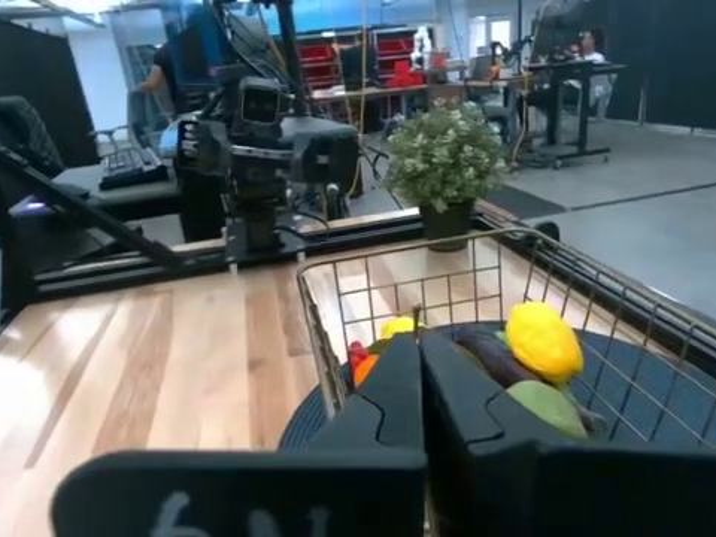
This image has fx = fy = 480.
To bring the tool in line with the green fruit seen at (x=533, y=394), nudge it right.
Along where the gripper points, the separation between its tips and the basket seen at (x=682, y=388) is 0.256m.
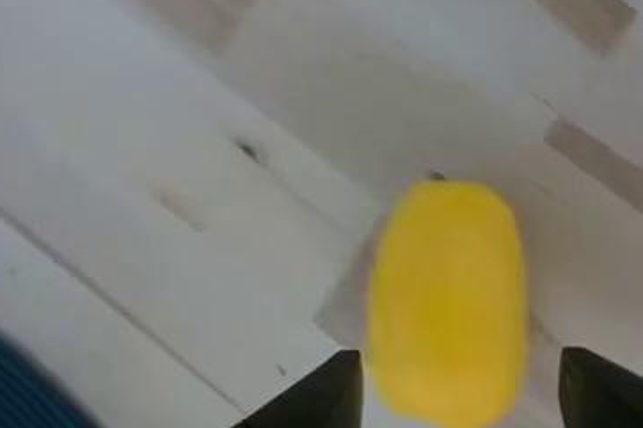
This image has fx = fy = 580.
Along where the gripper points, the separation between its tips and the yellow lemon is 0.039m.
